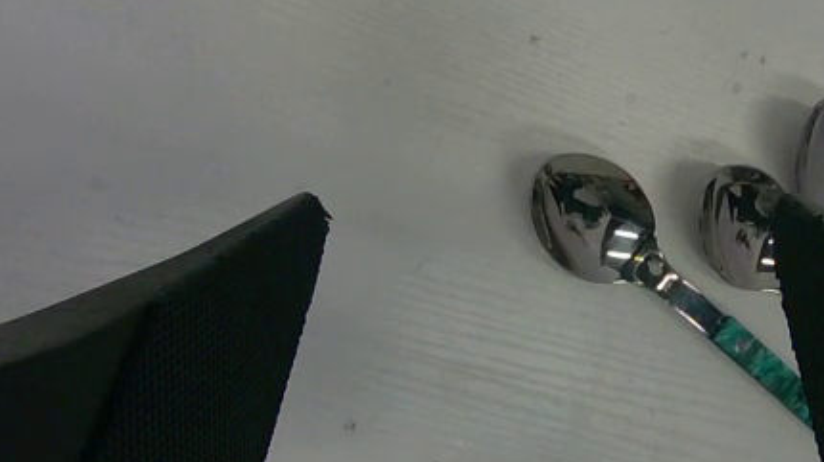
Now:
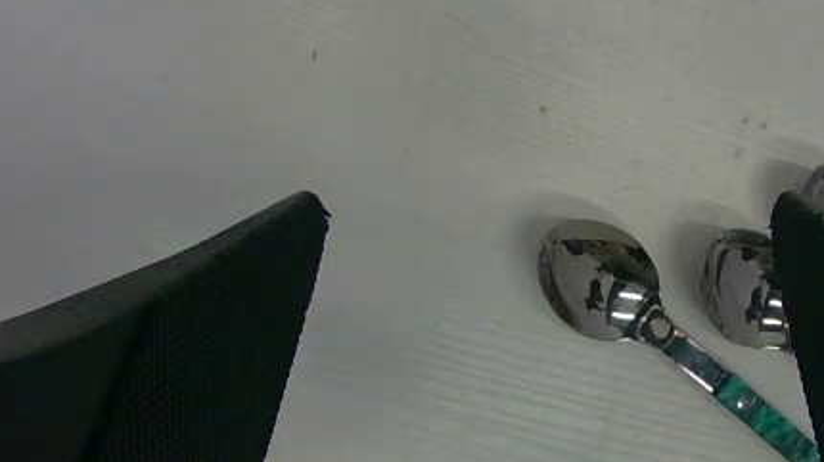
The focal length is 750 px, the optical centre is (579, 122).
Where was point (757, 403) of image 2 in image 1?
[754, 346]
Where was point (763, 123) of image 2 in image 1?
[762, 58]
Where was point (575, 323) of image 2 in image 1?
[569, 263]
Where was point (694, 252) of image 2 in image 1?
[691, 189]
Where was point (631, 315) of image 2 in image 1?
[627, 254]
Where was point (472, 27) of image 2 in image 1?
out of view
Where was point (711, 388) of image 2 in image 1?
[708, 331]
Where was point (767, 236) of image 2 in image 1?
[765, 174]
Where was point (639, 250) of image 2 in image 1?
[635, 187]
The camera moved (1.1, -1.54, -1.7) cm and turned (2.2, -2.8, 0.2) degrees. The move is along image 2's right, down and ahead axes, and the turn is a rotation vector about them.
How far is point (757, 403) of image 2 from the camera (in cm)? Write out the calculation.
Same point in image 1: (754, 346)
Lens distortion: small
Corrected for the turn = (754, 346) rotated by (-2.2, 2.8, -0.2) degrees = (796, 380)
Disparity in x = 796 - 757 = 39 px
Pixels from centre = 796 - 579 = 217 px
Depth = (focal length * move right - pixels from centre * move ahead) / disparity = (750 * 1.1 - 217 * (-1.7)) / 39 = (825 - (-368.9)) / 39 = 1193.9 / 39 = 30.6 cm
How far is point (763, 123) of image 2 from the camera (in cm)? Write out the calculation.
Same point in image 1: (762, 58)
Lens distortion: small
Corrected for the turn = (762, 58) rotated by (-2.2, 2.8, -0.2) degrees = (801, 86)
Disparity in x = 801 - 763 = 38 px
Pixels from centre = 801 - 579 = 222 px
Depth = (focal length * move right - pixels from centre * move ahead) / disparity = (750 * 1.1 - 222 * (-1.7)) / 38 = (825 - (-377.4)) / 38 = 1202.4 / 38 = 31.6 cm
